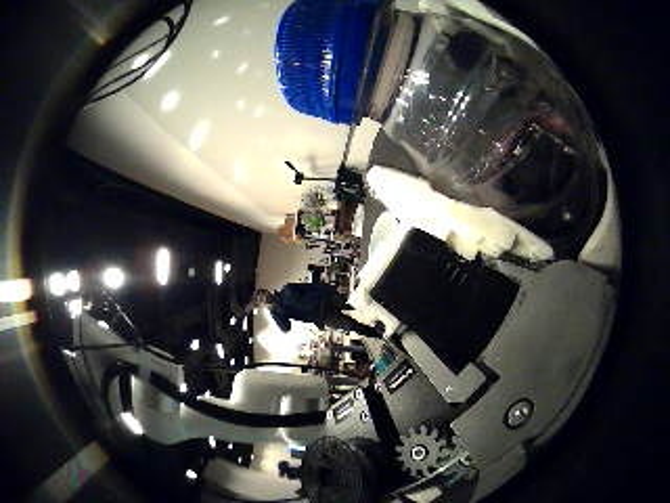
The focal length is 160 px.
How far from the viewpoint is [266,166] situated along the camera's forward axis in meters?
1.285

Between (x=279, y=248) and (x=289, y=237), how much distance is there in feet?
11.545

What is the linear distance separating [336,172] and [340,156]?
253 millimetres

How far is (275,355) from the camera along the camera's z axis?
17.902 ft

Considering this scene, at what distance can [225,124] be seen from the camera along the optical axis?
70.9cm

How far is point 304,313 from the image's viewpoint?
183.6cm

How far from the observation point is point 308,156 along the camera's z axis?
110.5 centimetres

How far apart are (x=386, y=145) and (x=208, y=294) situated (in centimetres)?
494.9

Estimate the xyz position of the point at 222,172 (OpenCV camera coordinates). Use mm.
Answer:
(-1168, -790, 1379)

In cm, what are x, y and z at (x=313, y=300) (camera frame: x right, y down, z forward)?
(-26.0, 62.5, 187.0)

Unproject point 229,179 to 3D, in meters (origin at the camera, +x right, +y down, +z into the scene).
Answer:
(-1.197, -0.786, 1.542)

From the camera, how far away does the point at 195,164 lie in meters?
1.149

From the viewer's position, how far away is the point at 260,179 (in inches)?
61.20

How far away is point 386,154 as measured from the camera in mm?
599

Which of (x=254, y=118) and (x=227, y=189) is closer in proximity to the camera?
(x=254, y=118)

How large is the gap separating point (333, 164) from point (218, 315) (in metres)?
5.055

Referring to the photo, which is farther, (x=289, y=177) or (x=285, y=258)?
(x=285, y=258)

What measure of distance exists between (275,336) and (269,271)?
2.551 meters

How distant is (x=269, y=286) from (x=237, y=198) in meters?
4.508

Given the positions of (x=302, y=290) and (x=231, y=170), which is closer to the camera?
(x=231, y=170)

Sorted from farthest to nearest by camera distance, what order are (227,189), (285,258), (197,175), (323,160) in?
(285,258) > (227,189) > (197,175) > (323,160)

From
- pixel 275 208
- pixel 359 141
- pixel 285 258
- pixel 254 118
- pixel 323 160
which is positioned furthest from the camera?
pixel 285 258

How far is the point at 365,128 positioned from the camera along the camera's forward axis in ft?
2.502
